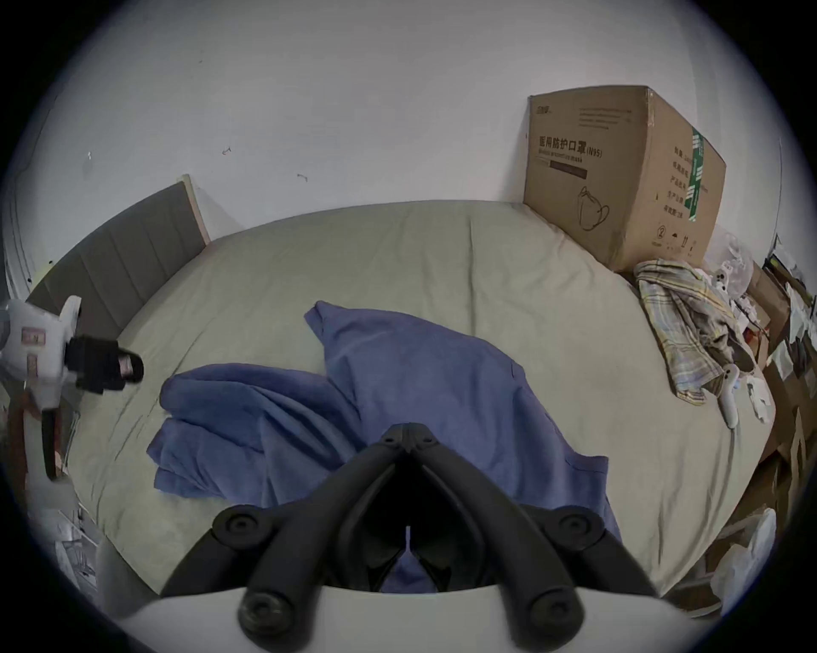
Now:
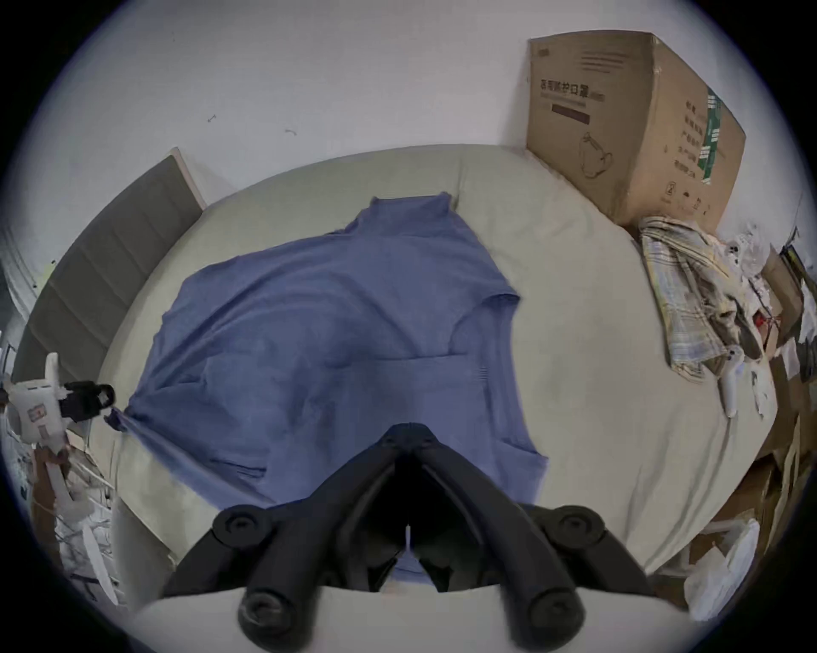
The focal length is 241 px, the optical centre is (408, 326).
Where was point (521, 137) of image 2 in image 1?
[519, 192]
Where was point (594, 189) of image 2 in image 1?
[591, 241]
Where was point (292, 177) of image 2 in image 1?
[301, 221]
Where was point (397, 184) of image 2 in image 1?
[410, 237]
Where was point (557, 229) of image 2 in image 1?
[563, 281]
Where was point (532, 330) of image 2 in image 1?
[555, 376]
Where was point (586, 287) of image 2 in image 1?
[596, 334]
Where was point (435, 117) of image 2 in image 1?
[440, 173]
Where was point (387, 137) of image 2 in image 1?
[394, 190]
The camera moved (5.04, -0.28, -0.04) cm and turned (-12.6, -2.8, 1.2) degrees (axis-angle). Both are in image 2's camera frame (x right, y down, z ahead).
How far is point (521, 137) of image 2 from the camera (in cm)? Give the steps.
In image 1: (519, 192)
Lens distortion: too large to triangulate
Depth by eye ≈ 70.1 cm
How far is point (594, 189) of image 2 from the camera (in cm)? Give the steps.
In image 1: (591, 241)
Lens distortion: too large to triangulate
Depth by eye ≈ 42.8 cm
